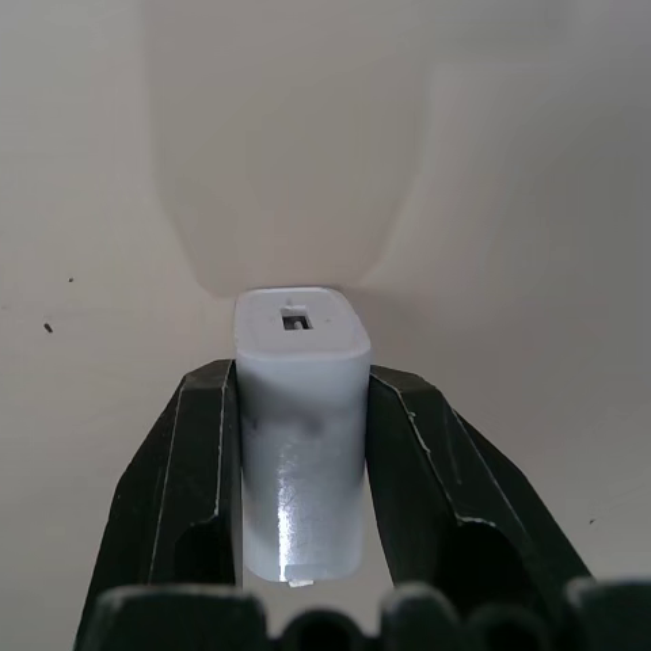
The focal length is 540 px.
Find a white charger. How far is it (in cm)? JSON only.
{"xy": [304, 433], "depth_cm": 8.6}
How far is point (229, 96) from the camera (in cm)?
10.5
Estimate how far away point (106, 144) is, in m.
0.11
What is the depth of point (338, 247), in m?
0.12
